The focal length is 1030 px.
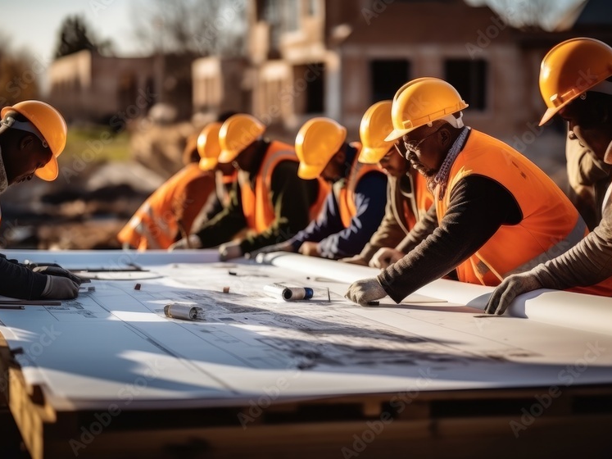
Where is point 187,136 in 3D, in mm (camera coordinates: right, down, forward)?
(-3851, -3016, 33387)

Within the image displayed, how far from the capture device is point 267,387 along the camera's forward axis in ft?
9.68

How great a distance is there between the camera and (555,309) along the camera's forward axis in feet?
13.7

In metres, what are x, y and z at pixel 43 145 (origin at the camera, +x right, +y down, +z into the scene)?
(-1.33, -0.42, 5.20)

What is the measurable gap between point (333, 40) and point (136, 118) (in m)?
22.0

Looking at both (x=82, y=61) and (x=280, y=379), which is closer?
(x=280, y=379)

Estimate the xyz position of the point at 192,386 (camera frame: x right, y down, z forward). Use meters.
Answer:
(-0.33, 0.45, 2.94)

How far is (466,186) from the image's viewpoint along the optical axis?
4718 millimetres

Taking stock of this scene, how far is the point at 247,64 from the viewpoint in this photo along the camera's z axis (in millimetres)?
35198

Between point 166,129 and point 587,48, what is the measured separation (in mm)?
32902

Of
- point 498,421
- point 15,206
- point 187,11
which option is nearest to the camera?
point 498,421

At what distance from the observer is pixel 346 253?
24.2 ft

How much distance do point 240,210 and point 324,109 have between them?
20728 mm

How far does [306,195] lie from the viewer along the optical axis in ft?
28.8

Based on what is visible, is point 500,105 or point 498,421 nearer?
point 498,421

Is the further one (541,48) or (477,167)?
(541,48)

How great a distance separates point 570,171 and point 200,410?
4.86m

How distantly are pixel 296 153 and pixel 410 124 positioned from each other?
3.36 meters

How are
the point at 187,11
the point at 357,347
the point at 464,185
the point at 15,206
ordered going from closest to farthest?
the point at 357,347 < the point at 464,185 < the point at 15,206 < the point at 187,11

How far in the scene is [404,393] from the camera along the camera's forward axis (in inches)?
115

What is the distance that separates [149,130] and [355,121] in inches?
504

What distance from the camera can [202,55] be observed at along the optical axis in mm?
49629

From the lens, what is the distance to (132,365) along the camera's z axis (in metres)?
3.25
